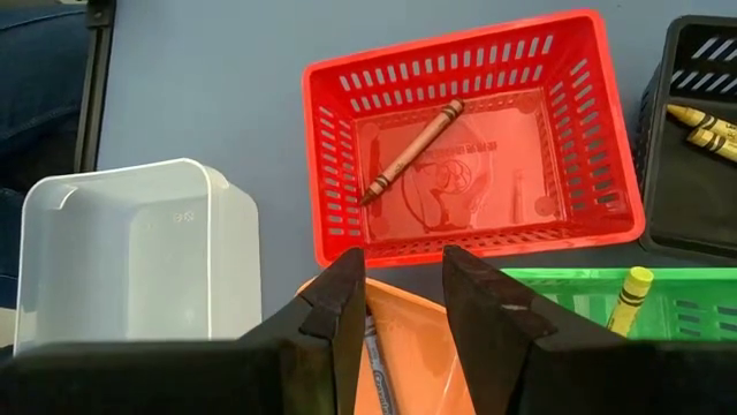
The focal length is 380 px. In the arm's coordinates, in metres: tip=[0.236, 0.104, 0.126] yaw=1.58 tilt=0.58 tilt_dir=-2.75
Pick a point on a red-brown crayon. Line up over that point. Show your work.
Red-brown crayon: at (413, 151)
Spot straight below the gripper: (425, 269)
Gap right in the picture: about -0.009 m
Gap up in the picture: about 0.072 m
Picture right, in the arm's axes = (cos(yaw), sin(yaw)) = (cos(1.58), sin(1.58)) = (-0.009, 1.000)
Picture up, in the arm's axes = (-sin(yaw), cos(yaw)) = (-1.000, -0.009)
Move = gap right * picture right + gap up * picture up = -0.009 * (-0.009, 1.000) + 0.072 * (-1.000, -0.009) = (-0.072, -0.010) m
New position = tip + move = (0.236, 0.104) + (-0.072, -0.010) = (0.164, 0.094) m
Length of the move = sqrt((-0.072)^2 + (-0.010)^2) = 0.073 m
Lined up already (within 0.02 m)? 0.073 >= 0.02, so no
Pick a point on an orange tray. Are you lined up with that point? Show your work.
Orange tray: at (415, 336)
Spot straight below the gripper: (425, 269)
Gap right in the picture: about -0.012 m
Gap up in the picture: about -0.040 m
Picture right, in the arm's axes = (cos(yaw), sin(yaw)) = (cos(1.58), sin(1.58)) = (-0.009, 1.000)
Picture up, in the arm's axes = (-sin(yaw), cos(yaw)) = (-1.000, -0.009)
Move = gap right * picture right + gap up * picture up = -0.012 * (-0.009, 1.000) + (-0.040) * (-1.000, -0.009) = (0.040, -0.012) m
New position = tip + move = (0.236, 0.104) + (0.040, -0.012) = (0.276, 0.092) m
Length of the move = sqrt(0.040^2 + (-0.012)^2) = 0.042 m
Lined up (within 0.02 m)? 0.042 >= 0.02, so no
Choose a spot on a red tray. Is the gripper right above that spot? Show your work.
Red tray: at (461, 52)
Spot straight below the gripper: (425, 269)
Gap right in the picture: about 0.021 m
Gap up in the picture: about 0.114 m
Picture right, in the arm's axes = (cos(yaw), sin(yaw)) = (cos(1.58), sin(1.58)) = (-0.009, 1.000)
Picture up, in the arm's axes = (-sin(yaw), cos(yaw)) = (-1.000, -0.009)
Move = gap right * picture right + gap up * picture up = 0.021 * (-0.009, 1.000) + 0.114 * (-1.000, -0.009) = (-0.114, 0.020) m
New position = tip + move = (0.236, 0.104) + (-0.114, 0.020) = (0.122, 0.124) m
Length of the move = sqrt((-0.114)^2 + 0.020^2) = 0.116 m
Lined up (within 0.02 m)? 0.116 >= 0.02, so no
